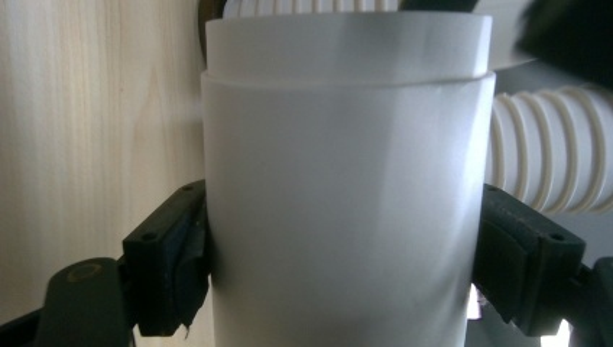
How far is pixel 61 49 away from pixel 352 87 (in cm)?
13.7

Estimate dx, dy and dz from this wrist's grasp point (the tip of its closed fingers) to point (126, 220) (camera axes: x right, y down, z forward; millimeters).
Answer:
(-102, 16, 50)

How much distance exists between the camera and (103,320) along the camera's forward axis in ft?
0.158

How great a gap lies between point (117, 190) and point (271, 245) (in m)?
0.132

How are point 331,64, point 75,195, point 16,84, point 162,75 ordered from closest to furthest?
point 331,64 → point 16,84 → point 75,195 → point 162,75

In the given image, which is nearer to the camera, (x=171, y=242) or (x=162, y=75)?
(x=171, y=242)

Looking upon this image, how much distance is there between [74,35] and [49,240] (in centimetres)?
8.6

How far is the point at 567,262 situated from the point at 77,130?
17.1cm

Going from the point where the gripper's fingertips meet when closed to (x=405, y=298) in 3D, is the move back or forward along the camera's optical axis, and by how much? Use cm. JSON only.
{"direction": "back", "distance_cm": 5.2}

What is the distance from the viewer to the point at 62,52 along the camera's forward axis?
0.415 feet

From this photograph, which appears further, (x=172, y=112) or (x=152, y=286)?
(x=172, y=112)

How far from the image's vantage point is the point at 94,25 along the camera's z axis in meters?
0.140

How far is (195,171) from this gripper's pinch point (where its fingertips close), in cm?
14.1

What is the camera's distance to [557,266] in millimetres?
63

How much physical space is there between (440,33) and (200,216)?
64 millimetres

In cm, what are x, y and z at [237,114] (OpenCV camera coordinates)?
(-1.2, -1.1, 5.6)

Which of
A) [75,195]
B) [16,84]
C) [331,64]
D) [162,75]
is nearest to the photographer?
[331,64]

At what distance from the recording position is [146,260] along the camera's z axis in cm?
6.1

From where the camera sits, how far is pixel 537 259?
6.4 cm

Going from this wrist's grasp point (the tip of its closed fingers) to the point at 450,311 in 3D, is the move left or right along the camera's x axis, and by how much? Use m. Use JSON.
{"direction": "right", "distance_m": 0.022}

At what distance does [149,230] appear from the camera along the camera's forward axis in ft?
0.215

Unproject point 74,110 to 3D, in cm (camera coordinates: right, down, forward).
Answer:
(-9.8, -2.7, 13.2)

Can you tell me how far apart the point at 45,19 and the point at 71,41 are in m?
0.011

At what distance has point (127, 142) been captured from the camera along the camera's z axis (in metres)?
0.162

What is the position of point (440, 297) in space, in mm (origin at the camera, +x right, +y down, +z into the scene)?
(28, 25, 64)

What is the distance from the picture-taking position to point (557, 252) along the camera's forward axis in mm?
62
